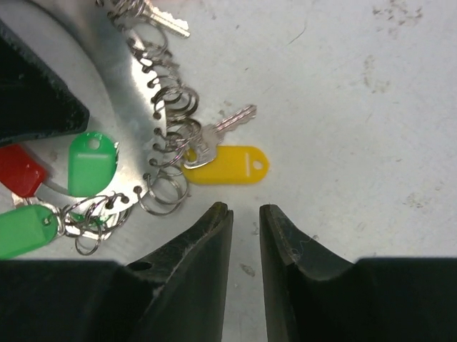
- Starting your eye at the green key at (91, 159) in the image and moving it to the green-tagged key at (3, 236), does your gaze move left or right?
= left
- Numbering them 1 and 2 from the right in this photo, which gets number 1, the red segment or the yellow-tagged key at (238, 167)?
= the yellow-tagged key
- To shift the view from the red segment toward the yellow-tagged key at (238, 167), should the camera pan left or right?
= right
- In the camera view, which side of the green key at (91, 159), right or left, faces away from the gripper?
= left
